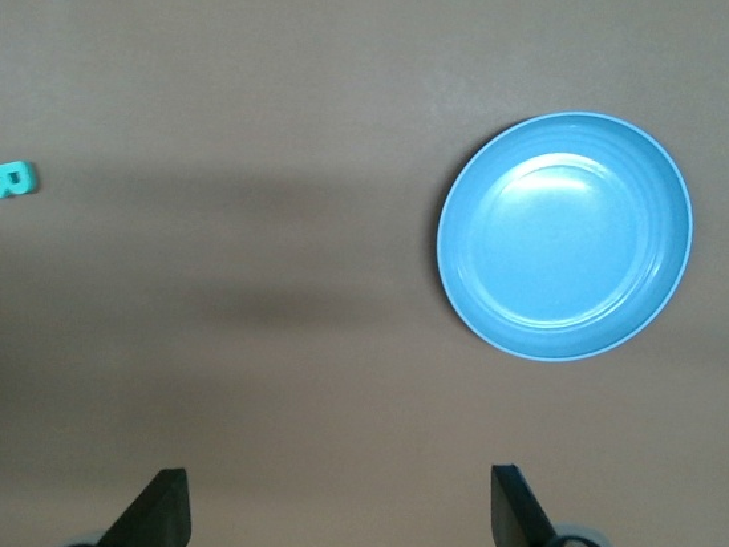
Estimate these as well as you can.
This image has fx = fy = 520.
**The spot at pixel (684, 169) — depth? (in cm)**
Roughly 40.3 centimeters.

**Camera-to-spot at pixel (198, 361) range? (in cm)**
Roughly 45.7 centimeters.

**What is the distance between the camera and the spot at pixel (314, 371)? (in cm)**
Roughly 45.4 centimeters.

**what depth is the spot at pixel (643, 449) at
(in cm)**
Roughly 45.7 centimeters.

